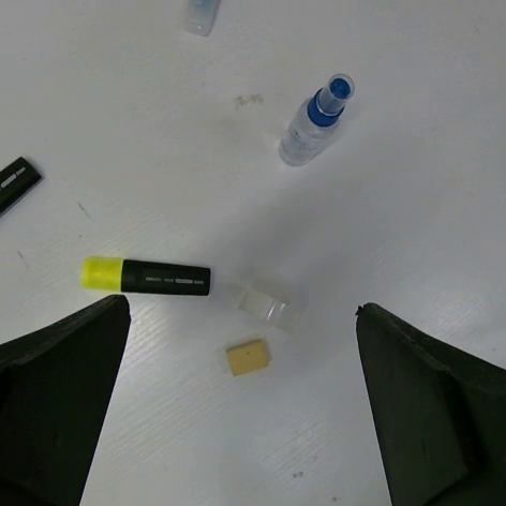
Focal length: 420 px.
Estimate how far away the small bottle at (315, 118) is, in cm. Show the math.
Real size: about 3.0 cm
Edge pixels: (298, 109), (335, 129)
Size in the image = sqrt((335 - 298)^2 + (129 - 109)^2) = 42 px
Depth = focal length * real size / size in the image = 420 * 3.0 / 42 = 30.0 cm
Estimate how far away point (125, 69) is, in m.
0.368
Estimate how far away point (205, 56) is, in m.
0.378
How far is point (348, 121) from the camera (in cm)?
39.2
